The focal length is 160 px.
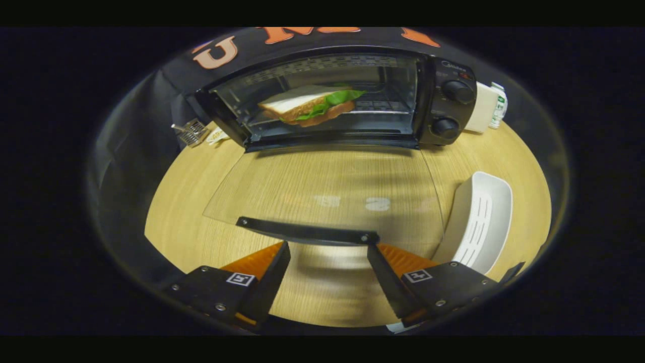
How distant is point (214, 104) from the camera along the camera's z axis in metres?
0.186

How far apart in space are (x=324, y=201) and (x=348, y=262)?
9.4 centimetres

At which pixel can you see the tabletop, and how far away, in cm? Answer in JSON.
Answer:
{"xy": [186, 171], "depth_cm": 39.0}

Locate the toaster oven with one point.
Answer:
(332, 96)

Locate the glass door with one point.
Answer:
[327,186]

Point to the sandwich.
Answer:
(311, 104)

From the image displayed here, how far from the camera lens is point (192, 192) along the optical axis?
313 millimetres

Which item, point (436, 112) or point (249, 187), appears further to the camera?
point (249, 187)

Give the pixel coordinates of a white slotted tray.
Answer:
(478, 221)

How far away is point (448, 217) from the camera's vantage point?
160mm

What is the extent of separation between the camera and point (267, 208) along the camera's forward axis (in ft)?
0.752

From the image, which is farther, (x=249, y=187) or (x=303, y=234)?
(x=249, y=187)

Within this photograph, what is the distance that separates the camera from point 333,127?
0.820ft

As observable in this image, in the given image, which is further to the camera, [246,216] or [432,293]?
[246,216]

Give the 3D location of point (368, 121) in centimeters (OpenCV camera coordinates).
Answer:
(6.6, -11.9, 23.1)

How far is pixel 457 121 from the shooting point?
5.54 inches

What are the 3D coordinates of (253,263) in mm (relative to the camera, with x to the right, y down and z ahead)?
(-53, 62, 99)

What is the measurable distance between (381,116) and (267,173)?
8.47 inches

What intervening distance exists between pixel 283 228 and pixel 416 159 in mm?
213

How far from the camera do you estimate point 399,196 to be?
19.3 cm

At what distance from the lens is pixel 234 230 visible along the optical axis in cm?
21.8

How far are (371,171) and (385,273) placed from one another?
6.44 inches
